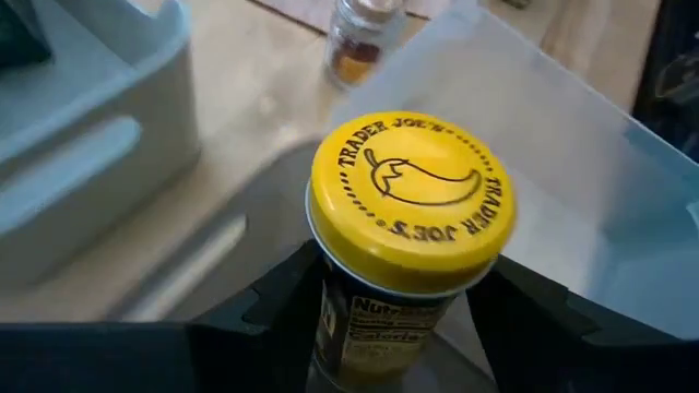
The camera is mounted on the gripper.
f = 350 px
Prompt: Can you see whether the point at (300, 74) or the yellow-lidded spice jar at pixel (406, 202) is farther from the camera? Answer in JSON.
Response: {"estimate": "point at (300, 74)"}

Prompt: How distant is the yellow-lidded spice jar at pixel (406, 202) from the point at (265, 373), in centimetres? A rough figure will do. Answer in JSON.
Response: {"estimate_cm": 4}

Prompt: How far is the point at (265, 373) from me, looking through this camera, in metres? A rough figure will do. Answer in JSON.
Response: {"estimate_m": 0.06}

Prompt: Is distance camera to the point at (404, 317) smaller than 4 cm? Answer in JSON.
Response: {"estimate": false}

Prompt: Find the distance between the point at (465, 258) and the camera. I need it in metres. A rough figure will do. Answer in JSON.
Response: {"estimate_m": 0.07}

